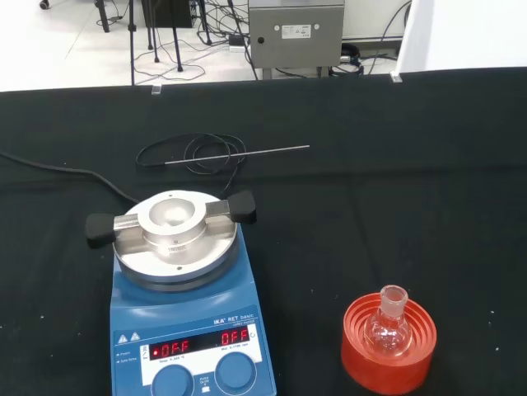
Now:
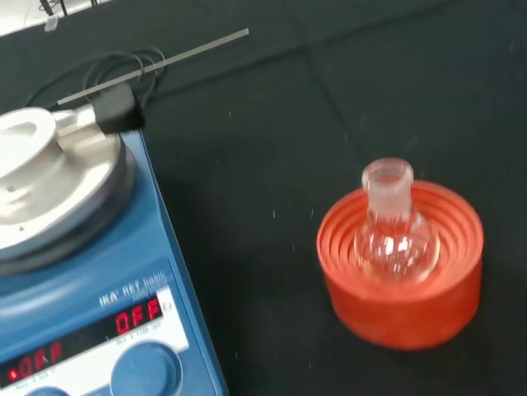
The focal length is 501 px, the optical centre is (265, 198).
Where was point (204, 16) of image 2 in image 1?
[277, 124]
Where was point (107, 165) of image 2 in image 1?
[228, 240]
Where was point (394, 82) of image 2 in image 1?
[403, 219]
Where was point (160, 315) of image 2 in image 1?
[248, 339]
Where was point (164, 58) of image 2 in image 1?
[245, 150]
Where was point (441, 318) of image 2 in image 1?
[404, 380]
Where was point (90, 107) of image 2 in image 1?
[226, 202]
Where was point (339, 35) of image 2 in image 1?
[372, 171]
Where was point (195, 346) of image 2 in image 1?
[265, 362]
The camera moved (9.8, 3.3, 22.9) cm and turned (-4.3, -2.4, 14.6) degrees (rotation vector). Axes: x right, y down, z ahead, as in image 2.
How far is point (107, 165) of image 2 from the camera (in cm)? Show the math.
Match in image 1: (228, 240)
Lens distortion: small
Without the rotation = (228, 240) rotated by (4.3, 2.4, -14.6) degrees = (256, 208)
Disparity in x = 256 - 107 = 149 px
Pixels from centre = 256 - 265 = -9 px
Depth = (focal length × move right - pixels from centre × move ahead) / disparity = (501 × 9.8 - (-9) × 22.9) / 149 = (4909.8 - (-206.1)) / 149 = 5115.9 / 149 = 34.3 cm
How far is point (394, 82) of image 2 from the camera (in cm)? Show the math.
Match in image 1: (403, 219)
Lens distortion: small
Without the rotation = (403, 219) rotated by (4.3, 2.4, -14.6) degrees = (422, 143)
Disparity in y = 143 - 82 = 61 px
Pixels from centre = 143 - 198 = -55 px
Depth = (focal length × move down - pixels from centre × move ahead) / disparity = (501 × 3.3 - (-55) × 22.9) / 61 = (1653.3 - (-1259.5)) / 61 = 2912.8 / 61 = 47.8 cm
